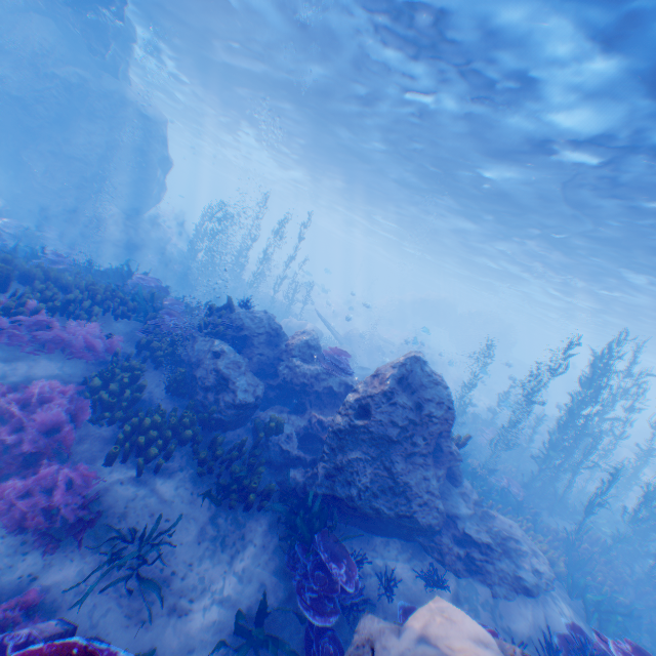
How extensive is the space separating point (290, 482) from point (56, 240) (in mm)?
19634

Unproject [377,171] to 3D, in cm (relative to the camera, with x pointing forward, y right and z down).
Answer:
(2169, 329, -1034)

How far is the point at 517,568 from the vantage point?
7418mm

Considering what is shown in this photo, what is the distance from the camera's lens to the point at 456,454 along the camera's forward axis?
8.54 meters

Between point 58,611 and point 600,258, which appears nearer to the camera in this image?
point 58,611

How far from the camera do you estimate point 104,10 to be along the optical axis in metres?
14.2

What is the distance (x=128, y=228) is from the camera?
20.3 meters

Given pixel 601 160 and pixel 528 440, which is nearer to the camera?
pixel 601 160

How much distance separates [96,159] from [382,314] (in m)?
33.2

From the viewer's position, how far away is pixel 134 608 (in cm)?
524

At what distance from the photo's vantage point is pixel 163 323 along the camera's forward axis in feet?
31.2

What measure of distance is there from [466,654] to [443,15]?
12756mm

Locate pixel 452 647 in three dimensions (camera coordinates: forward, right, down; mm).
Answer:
(3742, 1421, 3643)

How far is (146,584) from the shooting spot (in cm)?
531

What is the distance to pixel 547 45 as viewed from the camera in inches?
313

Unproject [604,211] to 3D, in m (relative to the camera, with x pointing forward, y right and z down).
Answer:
(13.65, 11.49, -4.84)

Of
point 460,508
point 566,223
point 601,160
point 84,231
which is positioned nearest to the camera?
point 460,508

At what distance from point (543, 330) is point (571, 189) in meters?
55.1

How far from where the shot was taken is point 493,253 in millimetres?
27312

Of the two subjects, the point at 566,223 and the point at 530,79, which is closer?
the point at 530,79

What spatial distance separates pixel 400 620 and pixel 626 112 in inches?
518

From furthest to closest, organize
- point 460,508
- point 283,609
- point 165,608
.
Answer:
point 460,508
point 283,609
point 165,608

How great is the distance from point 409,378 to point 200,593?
5658 mm
